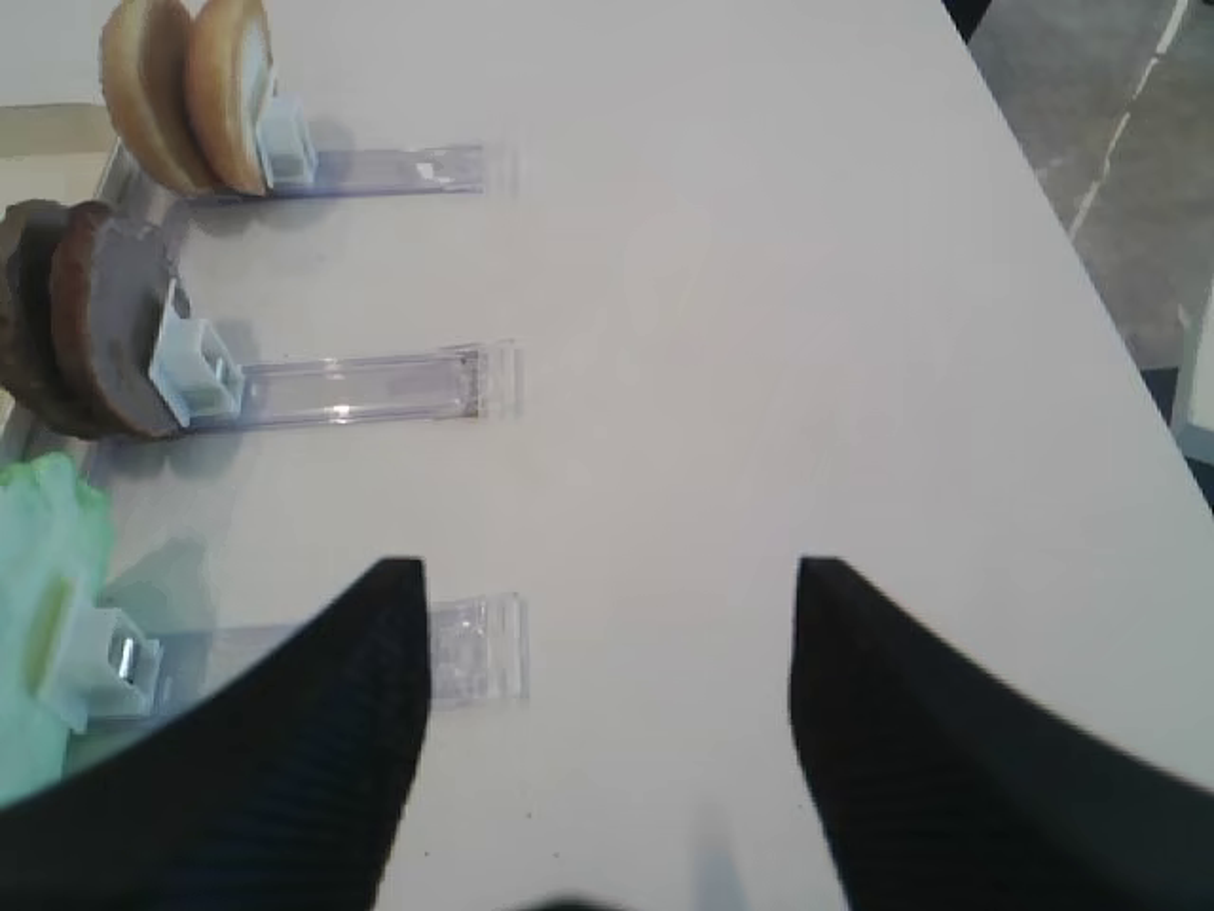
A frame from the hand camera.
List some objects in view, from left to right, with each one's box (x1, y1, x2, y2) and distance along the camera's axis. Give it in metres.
1. toy burger bun: [0, 201, 108, 438]; 0.333 m
2. white plastic block: [36, 583, 163, 734]; 0.293 m
3. clear plastic rail: [89, 592, 529, 733]; 0.335 m
4. toy burger bun: [101, 0, 218, 195]; 0.409 m
5. clear plastic rail: [121, 144, 518, 260]; 0.497 m
6. white plastic block: [148, 277, 245, 429]; 0.370 m
7. toy burger bun: [186, 0, 273, 195]; 0.410 m
8. clear plastic rail: [188, 342, 520, 435]; 0.409 m
9. white plastic block: [254, 66, 319, 190]; 0.468 m

